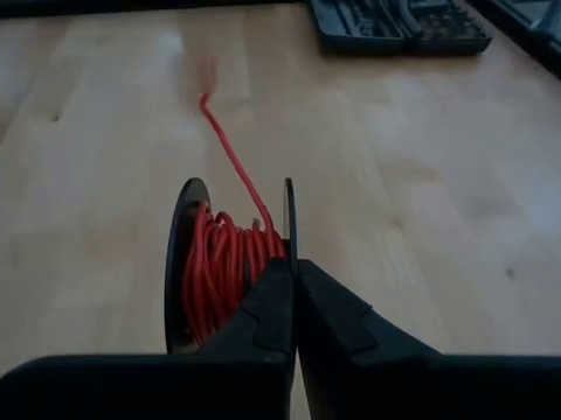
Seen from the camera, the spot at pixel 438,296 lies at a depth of 220 millimetres.
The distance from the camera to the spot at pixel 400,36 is 399 millimetres.
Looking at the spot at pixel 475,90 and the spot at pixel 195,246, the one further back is the spot at pixel 475,90.
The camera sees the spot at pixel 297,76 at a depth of 378 millimetres.
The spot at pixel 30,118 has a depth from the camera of 323 millimetres.
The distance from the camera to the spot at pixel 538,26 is 408 millimetres.
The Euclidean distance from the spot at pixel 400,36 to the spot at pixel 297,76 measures 118 millimetres.
